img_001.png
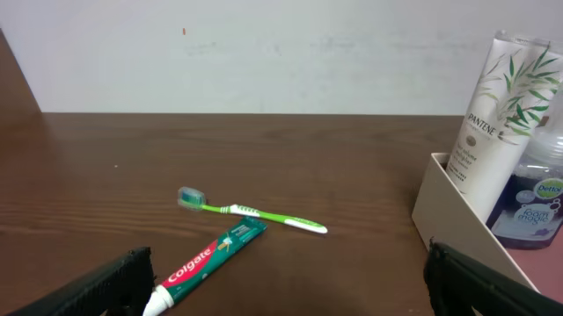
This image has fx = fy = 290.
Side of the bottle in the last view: right.
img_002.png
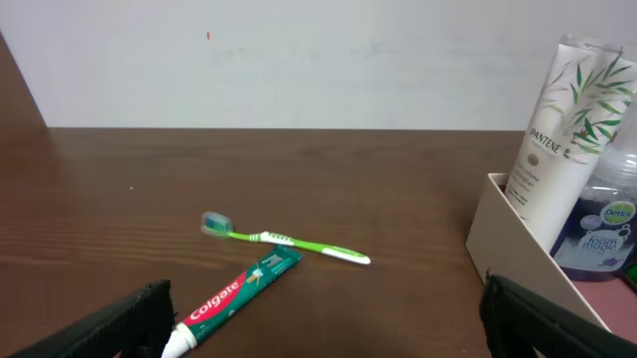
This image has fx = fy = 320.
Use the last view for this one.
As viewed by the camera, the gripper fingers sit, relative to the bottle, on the left.
